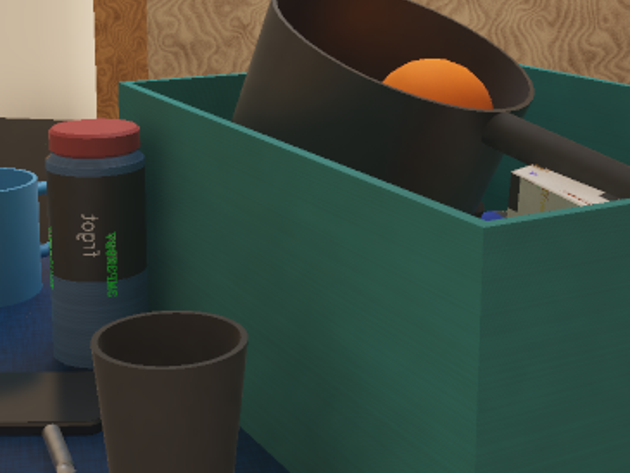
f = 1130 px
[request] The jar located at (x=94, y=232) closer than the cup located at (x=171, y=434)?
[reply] Nope
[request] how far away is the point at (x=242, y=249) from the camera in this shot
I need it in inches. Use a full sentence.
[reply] The estimated depth of the point at (x=242, y=249) from the camera is 24.1 inches.
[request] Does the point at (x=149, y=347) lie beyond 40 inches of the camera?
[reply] Nope
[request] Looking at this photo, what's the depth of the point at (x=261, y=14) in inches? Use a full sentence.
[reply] The distance between the lens and the point at (x=261, y=14) is 47.1 inches.
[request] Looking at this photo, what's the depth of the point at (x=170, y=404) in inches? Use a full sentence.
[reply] In this image, the depth of the point at (x=170, y=404) is roughly 18.7 inches.
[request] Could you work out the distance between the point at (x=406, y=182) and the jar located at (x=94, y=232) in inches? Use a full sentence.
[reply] A straight line from the point at (x=406, y=182) to the jar located at (x=94, y=232) would be 7.6 inches long.
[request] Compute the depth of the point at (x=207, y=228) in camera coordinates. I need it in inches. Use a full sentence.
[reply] Seen from the camera, the point at (x=207, y=228) lies at a depth of 25.6 inches.
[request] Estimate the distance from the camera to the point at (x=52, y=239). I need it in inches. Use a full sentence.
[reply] The distance from the camera to the point at (x=52, y=239) comes out to 27.4 inches.
